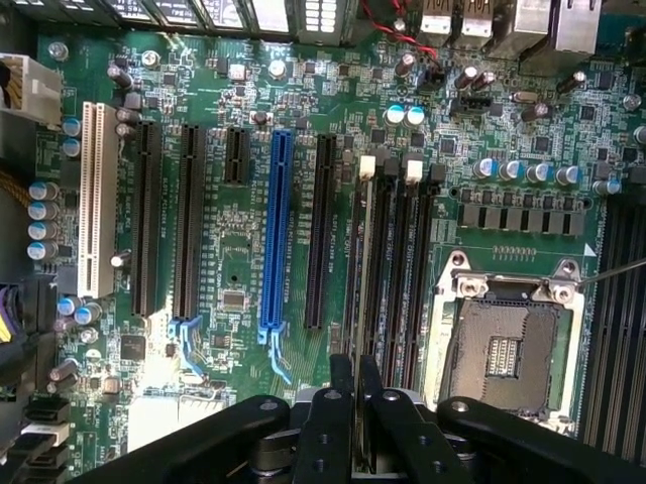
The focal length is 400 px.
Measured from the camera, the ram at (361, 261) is 18.8 centimetres away.
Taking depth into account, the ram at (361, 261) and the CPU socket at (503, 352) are 8.5 centimetres apart.
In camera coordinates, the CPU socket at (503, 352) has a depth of 19.6 centimetres.
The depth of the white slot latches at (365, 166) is 17.1 centimetres.
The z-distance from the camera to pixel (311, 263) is 18.5 centimetres.
